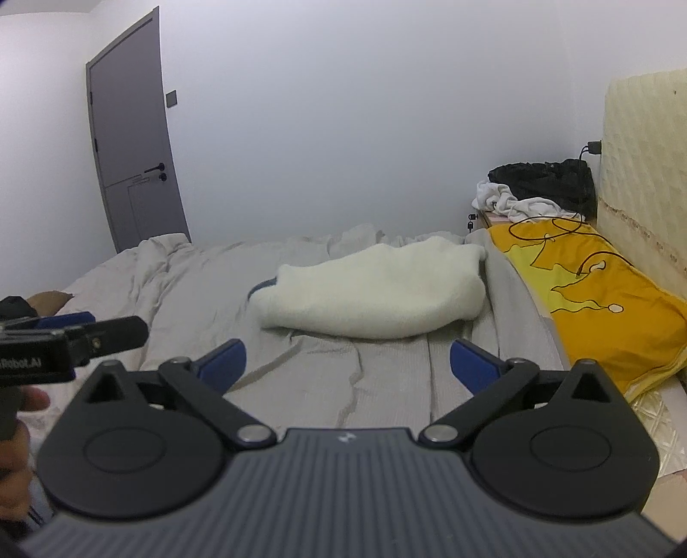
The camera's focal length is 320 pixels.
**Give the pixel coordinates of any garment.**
<378, 292>

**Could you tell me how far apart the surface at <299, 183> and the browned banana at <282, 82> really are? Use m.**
There isn't a browned banana in this view.

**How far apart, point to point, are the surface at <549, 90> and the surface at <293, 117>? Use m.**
Estimated: 1.114 m.

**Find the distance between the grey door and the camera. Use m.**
Roughly 1.692 m from the viewpoint.

